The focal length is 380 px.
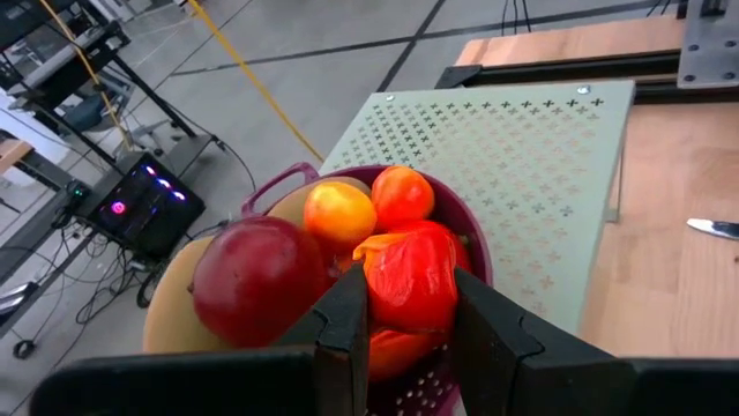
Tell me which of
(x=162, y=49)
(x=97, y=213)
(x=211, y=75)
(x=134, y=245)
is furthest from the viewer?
(x=162, y=49)

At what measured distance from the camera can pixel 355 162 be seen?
331mm

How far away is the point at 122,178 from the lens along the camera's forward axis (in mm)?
1989

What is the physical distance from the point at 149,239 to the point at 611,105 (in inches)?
93.93

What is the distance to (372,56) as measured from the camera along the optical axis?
2.68 m

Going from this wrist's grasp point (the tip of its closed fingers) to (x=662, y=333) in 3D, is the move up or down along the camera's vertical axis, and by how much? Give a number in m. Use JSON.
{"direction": "down", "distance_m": 0.075}

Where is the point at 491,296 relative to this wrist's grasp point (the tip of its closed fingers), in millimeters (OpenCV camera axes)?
(16, 0, -28)

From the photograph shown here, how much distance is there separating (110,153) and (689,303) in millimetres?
3738

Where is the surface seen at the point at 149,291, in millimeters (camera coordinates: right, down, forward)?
(-1228, 441, 2045)

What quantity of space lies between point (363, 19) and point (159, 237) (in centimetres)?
234.7

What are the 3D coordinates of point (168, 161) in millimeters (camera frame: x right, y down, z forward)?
(-1478, -365, 2688)

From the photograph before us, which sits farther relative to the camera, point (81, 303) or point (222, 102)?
point (222, 102)

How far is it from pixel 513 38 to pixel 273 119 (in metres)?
2.37

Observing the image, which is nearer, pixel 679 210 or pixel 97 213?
pixel 679 210

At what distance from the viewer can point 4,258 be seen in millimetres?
1875

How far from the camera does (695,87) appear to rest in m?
0.38

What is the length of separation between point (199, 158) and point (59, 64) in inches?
39.87

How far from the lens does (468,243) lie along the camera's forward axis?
0.507 feet

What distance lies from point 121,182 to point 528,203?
7.460ft

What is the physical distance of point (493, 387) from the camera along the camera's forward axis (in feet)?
0.22

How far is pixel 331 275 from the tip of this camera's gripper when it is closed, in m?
0.04

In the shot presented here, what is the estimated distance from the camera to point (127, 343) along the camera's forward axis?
1.87 m

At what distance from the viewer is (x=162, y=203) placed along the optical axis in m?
2.17

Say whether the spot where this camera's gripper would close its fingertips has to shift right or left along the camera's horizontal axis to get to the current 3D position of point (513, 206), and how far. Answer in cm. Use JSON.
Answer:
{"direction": "right", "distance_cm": 7.8}

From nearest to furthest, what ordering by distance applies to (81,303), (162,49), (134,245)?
(134,245)
(81,303)
(162,49)

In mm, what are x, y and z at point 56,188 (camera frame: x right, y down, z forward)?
(-1754, -126, 2049)
